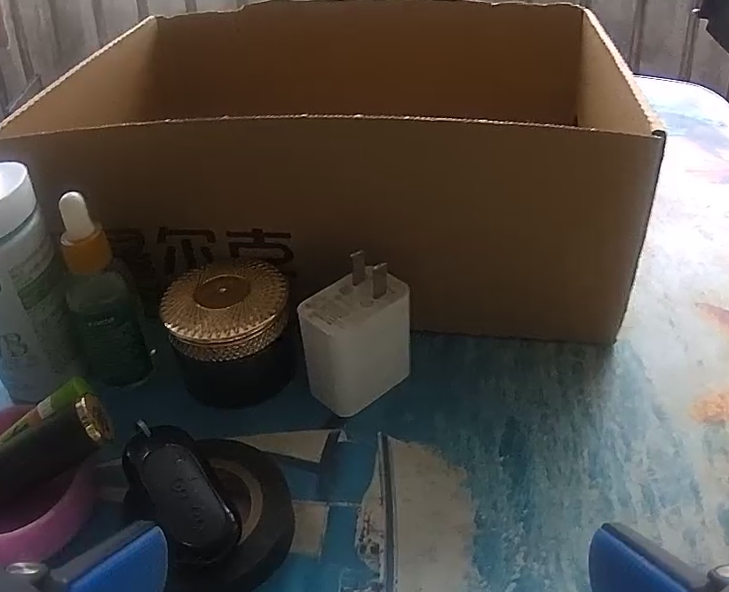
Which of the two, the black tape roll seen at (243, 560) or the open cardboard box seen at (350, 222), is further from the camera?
The open cardboard box.
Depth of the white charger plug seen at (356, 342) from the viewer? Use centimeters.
30.8 centimeters.
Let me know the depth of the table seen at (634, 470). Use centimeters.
28.4 centimeters.
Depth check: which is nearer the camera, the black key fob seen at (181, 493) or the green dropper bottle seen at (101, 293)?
The black key fob.
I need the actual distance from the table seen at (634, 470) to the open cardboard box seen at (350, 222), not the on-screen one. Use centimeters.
18.8 centimeters.
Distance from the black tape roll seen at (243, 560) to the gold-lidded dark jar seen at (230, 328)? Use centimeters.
11.4 centimeters.
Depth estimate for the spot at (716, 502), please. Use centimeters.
26.6 centimeters.
